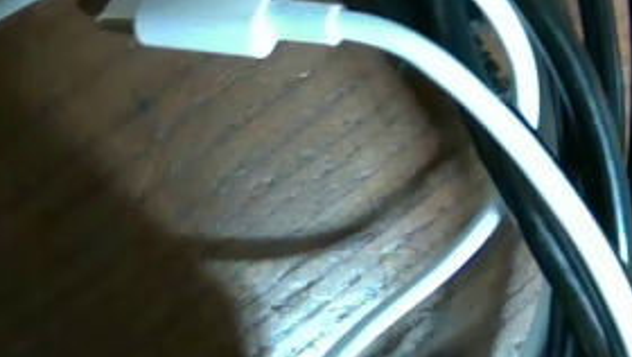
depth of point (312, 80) Approximately 0.104 m.
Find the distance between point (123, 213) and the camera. Approximately 0.099 m.
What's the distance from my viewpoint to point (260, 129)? Approximately 0.103 m.
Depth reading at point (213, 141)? Approximately 0.102 m.
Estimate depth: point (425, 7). Approximately 0.097 m.
